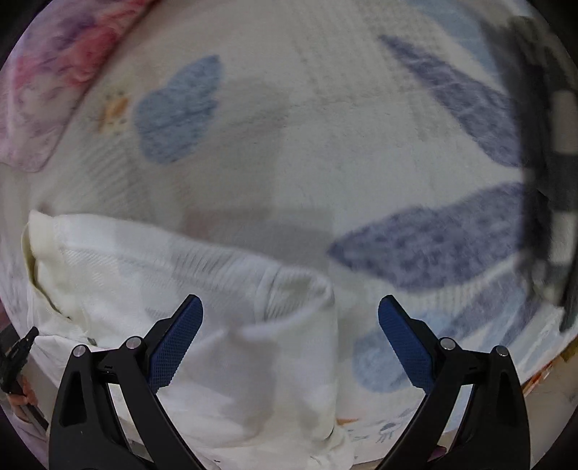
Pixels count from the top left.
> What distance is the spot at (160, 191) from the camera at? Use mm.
131
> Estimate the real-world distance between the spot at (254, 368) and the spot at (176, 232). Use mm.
119
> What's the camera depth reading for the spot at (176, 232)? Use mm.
139
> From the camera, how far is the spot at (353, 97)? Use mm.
108
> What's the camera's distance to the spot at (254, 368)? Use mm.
154
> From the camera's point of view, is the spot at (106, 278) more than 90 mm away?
Yes
